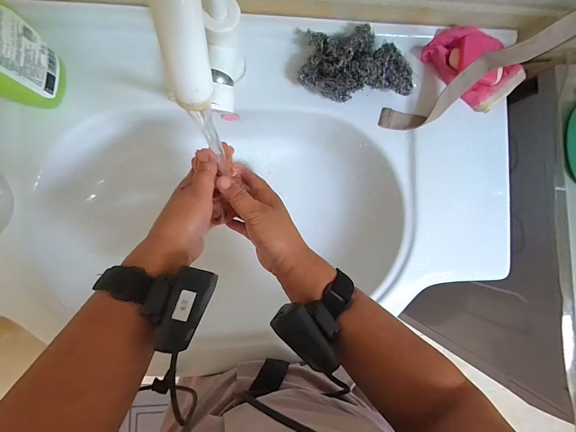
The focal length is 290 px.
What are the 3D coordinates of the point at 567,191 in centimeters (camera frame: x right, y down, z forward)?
(44.7, -3.8, 45.8)

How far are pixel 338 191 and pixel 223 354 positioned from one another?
1.050 feet

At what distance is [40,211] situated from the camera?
1.262 feet

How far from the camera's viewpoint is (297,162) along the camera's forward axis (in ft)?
1.748

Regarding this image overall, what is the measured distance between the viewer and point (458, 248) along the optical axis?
1.551 feet

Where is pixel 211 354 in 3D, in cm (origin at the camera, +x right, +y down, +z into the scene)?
(-11.0, 20.1, 41.5)

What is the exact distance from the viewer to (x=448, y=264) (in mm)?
466

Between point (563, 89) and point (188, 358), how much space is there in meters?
0.723

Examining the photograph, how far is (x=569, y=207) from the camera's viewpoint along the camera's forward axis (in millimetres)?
462

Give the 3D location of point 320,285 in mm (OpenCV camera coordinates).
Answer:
(33, 70, 286)

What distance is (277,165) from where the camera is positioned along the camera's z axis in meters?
0.547

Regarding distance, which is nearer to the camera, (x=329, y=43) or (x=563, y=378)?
(x=329, y=43)

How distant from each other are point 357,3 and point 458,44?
17.5 cm

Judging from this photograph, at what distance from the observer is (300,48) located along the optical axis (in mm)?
427

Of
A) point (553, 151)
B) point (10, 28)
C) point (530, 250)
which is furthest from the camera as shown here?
point (530, 250)

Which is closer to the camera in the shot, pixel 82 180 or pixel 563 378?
pixel 82 180

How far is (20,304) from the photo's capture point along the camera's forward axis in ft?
1.220

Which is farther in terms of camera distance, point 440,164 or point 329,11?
point 440,164

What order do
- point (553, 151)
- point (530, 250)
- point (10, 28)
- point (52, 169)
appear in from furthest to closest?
point (530, 250)
point (553, 151)
point (52, 169)
point (10, 28)

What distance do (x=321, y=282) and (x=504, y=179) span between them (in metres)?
0.386

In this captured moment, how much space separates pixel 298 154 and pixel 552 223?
44.2 centimetres

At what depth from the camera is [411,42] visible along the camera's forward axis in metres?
0.452

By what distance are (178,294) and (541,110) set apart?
2.087 feet
